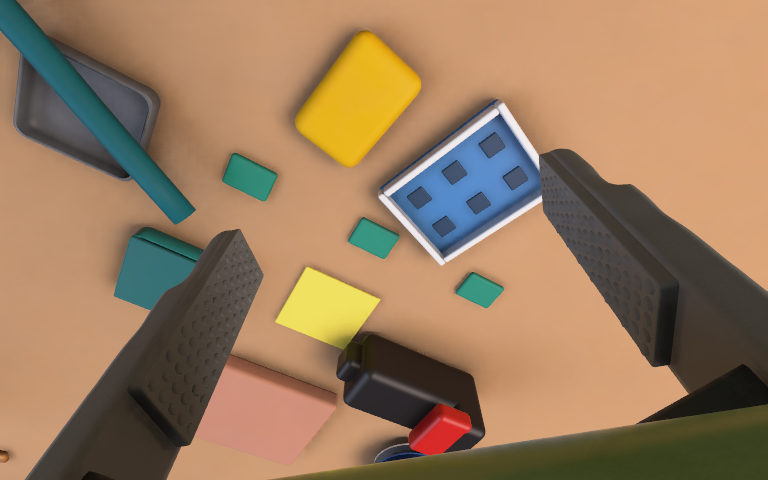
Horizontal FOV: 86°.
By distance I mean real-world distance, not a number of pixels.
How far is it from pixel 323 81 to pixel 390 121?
56mm

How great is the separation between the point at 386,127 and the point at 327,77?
2.16 inches

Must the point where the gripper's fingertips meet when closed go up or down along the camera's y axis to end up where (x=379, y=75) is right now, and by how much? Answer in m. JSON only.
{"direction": "up", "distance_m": 0.108}

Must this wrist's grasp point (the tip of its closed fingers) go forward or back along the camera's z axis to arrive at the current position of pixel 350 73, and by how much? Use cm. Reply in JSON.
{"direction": "forward", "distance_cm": 14.3}

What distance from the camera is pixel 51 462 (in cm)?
7.6

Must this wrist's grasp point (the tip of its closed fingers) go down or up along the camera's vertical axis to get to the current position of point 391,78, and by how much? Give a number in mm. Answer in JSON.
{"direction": "up", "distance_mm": 106}

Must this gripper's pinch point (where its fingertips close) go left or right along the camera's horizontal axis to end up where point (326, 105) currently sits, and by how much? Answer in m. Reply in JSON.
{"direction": "left", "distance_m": 0.044}

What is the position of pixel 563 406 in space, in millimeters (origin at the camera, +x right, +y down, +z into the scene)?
(219, 203, 505)

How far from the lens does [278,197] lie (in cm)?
36.3

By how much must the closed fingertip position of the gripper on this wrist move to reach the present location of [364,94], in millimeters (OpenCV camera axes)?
(-16, -97, 150)

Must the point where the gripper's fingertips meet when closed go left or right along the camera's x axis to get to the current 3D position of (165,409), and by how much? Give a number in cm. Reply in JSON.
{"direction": "left", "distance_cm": 5.2}

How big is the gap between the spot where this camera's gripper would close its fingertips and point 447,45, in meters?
0.208

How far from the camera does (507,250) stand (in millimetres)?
390

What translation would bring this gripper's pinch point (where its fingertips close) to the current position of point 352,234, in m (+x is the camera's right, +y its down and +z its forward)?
(-0.030, 0.002, 0.230)

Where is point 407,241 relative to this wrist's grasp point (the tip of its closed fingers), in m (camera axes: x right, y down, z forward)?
(0.020, 0.008, 0.240)

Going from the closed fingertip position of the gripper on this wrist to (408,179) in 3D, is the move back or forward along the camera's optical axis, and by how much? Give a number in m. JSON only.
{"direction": "forward", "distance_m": 0.186}

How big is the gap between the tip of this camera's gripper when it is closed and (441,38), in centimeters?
20.8

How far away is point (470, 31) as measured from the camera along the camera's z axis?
0.295m

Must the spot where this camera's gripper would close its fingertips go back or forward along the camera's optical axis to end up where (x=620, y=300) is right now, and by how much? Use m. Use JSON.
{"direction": "back", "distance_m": 0.053}

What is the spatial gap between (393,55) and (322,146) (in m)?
0.084
